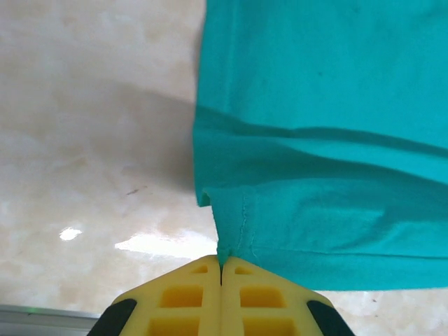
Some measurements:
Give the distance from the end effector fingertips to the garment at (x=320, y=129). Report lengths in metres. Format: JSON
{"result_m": 0.118}

